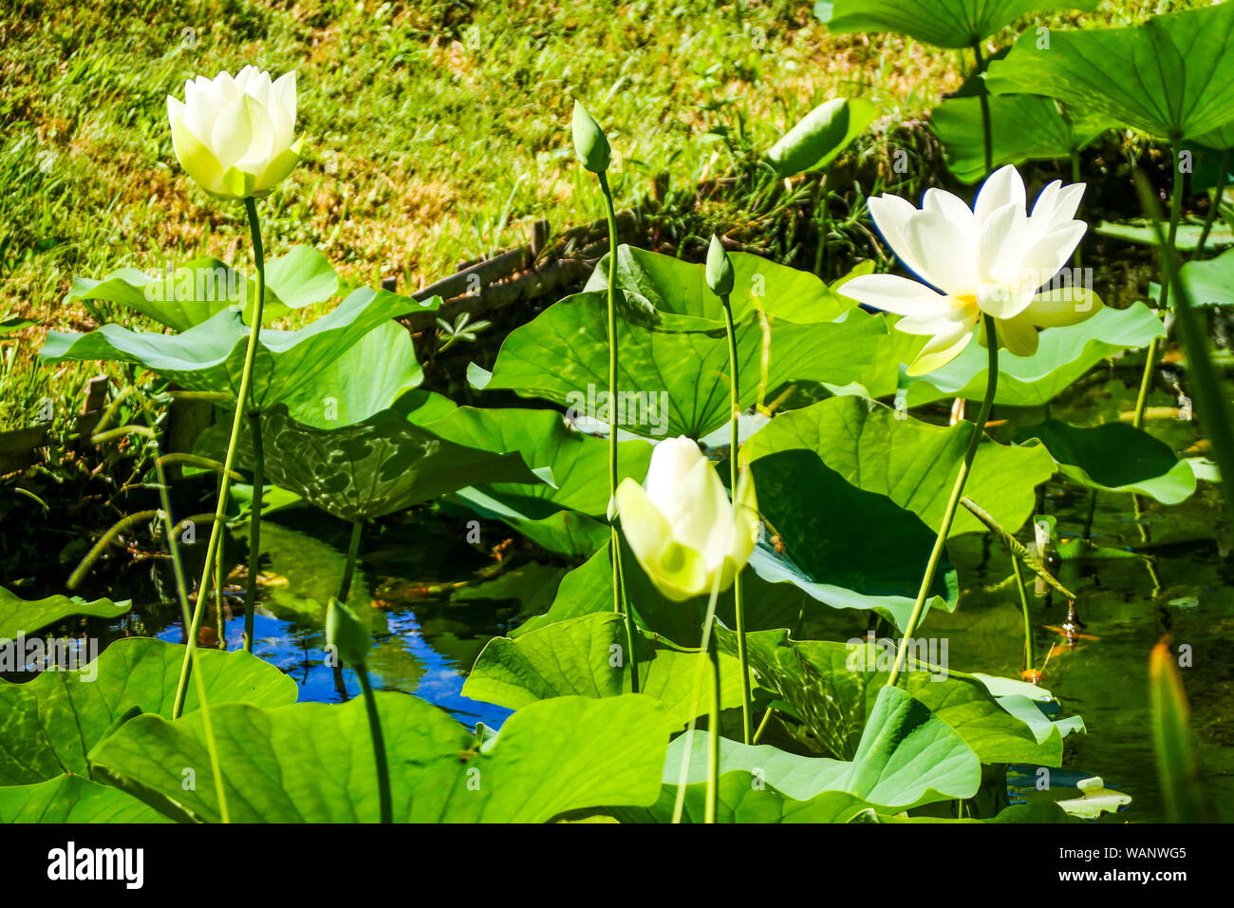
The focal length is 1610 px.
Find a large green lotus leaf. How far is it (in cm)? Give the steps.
Location: (418, 751)
Opposite edges: (97, 766), (664, 751)
Apparent span = sqrt((664 - 97)**2 + (766 - 751)**2) = 567 px
True span ~ 45.5 cm
Depth = focal length * true span / apparent span = 1610 * 45.5 / 567 = 129.2 cm
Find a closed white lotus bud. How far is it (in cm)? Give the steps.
Location: (687, 521)
Opposite edges: (658, 444), (720, 591)
Apparent span = sqrt((720 - 658)**2 + (591 - 444)**2) = 160 px
True span ~ 12.0 cm
Depth = focal length * true span / apparent span = 1610 * 12.0 / 160 = 120.8 cm
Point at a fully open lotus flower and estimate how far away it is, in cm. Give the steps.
Location: (979, 266)
Opposite edges: (840, 291), (1082, 236)
Apparent span = sqrt((1082 - 840)**2 + (291 - 236)**2) = 248 px
True span ~ 22.9 cm
Depth = focal length * true span / apparent span = 1610 * 22.9 / 248 = 148.7 cm
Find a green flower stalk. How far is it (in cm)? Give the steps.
Location: (235, 171)
Opposite edges: (177, 714), (246, 66)
Apparent span = sqrt((246 - 177)**2 + (714 - 66)**2) = 652 px
True span ~ 69.4 cm
Depth = focal length * true span / apparent span = 1610 * 69.4 / 652 = 171.4 cm
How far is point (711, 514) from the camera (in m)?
1.204
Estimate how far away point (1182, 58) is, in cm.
247.2
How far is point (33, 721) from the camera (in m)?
1.577
